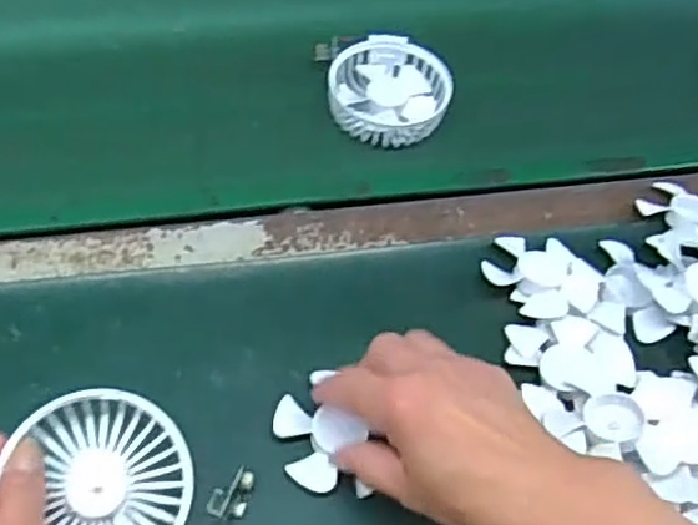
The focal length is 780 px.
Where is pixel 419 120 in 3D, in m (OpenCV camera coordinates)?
(0.051, -0.104, 0.569)

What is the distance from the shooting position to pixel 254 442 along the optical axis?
0.434 meters

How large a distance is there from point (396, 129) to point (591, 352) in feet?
0.685

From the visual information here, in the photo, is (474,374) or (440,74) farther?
(440,74)

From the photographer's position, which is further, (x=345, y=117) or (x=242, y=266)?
(x=345, y=117)

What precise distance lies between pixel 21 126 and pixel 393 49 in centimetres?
30.0

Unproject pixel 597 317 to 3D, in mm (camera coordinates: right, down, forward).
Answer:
(156, 34, 495)

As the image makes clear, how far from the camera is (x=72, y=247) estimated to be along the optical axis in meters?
0.494

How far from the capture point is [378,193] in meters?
0.549

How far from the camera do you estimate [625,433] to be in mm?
429

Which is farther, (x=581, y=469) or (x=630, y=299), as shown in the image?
(x=630, y=299)

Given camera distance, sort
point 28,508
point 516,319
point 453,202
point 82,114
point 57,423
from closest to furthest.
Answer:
point 28,508 → point 57,423 → point 516,319 → point 453,202 → point 82,114

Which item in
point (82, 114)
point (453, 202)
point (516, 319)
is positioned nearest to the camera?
point (516, 319)

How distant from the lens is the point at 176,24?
0.631m

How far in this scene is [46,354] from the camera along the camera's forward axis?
0.453 meters

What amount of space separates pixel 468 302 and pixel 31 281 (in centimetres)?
27.5

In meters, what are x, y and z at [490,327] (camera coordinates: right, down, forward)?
(0.088, 0.040, 0.490)

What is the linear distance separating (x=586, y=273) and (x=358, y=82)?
219 millimetres

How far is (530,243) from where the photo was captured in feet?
1.724

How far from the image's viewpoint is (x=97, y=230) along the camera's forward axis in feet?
1.660

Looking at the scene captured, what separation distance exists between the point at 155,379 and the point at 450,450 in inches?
7.52

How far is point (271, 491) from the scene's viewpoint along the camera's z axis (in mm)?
421

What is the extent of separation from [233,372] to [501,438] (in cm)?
17.6
